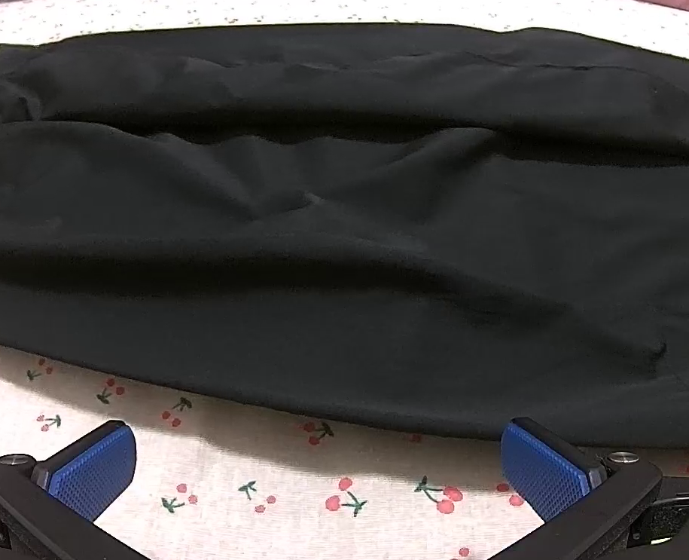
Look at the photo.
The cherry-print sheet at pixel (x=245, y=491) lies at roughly 7.6 in from the camera.
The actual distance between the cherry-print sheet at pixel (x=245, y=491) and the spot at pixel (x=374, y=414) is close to 2.2 in.
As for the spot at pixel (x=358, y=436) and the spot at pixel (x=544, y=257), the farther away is the spot at pixel (x=544, y=257).
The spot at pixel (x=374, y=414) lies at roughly 7.9 in from the camera.
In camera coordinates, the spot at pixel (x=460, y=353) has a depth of 8.7 in.
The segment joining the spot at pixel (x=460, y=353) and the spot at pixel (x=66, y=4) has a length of 24.2 in.
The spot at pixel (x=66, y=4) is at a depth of 21.7 in.
